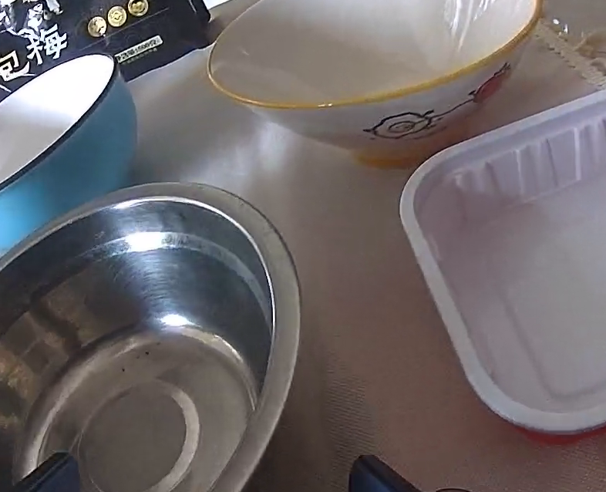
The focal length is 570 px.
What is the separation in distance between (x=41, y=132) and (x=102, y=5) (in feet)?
0.466

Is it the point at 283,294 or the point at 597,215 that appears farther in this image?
the point at 597,215

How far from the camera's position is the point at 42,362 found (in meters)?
0.229

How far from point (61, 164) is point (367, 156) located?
0.142 m

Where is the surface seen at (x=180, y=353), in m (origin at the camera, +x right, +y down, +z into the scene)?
(-0.050, 0.044, 0.229)

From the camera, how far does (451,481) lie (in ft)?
0.523

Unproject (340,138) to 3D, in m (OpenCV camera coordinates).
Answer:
(0.015, -0.042, 0.223)

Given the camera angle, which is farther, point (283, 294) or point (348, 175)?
point (348, 175)

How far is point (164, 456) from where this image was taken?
198mm

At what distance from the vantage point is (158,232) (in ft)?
0.693

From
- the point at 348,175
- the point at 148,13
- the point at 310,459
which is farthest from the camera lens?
the point at 148,13

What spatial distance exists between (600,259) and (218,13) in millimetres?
407

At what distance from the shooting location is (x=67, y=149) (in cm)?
25.4

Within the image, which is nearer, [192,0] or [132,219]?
[132,219]

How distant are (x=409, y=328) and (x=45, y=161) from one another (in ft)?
0.581

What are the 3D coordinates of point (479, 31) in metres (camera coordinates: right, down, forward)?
(0.086, -0.103, 0.253)

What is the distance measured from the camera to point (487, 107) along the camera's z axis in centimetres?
27.0

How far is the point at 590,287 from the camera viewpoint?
0.617 ft

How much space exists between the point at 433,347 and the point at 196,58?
33.0 cm

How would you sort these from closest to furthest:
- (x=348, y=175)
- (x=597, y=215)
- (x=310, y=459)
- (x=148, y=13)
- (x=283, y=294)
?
1. (x=283, y=294)
2. (x=310, y=459)
3. (x=597, y=215)
4. (x=348, y=175)
5. (x=148, y=13)

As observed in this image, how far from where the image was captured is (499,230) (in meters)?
0.219

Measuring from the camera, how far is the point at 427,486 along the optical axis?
0.529ft

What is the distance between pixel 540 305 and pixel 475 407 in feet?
0.148
